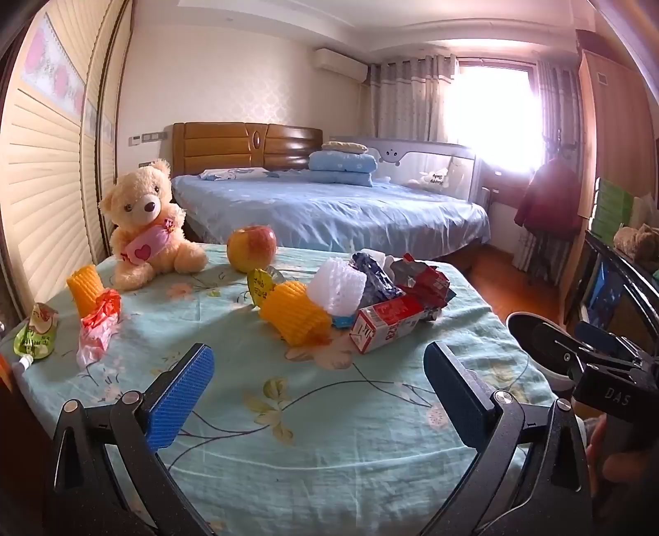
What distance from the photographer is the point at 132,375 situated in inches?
8.04

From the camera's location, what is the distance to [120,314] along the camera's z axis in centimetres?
28.8

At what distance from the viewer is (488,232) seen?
1618mm

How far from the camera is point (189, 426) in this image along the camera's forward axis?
0.561 feet

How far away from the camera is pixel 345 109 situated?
296.0 centimetres

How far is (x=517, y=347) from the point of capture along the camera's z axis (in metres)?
0.267

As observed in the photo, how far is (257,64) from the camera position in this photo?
206.8cm

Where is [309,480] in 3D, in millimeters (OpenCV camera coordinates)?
(-6, 155, 141)

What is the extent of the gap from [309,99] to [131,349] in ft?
10.598

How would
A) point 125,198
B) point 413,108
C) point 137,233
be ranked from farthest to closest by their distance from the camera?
point 413,108, point 137,233, point 125,198

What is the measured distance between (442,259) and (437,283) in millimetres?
1022

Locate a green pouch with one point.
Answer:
[37,334]

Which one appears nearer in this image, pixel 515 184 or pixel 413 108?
pixel 515 184

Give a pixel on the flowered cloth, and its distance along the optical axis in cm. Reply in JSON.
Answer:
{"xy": [288, 453], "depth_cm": 16.3}

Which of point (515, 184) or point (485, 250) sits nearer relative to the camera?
point (515, 184)

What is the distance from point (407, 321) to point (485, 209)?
2393 mm

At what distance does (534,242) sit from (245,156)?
2.978m

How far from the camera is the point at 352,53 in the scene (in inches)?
94.19

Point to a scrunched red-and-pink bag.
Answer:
(98,325)

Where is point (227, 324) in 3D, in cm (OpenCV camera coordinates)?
(-11.7, 6.9, 31.3)
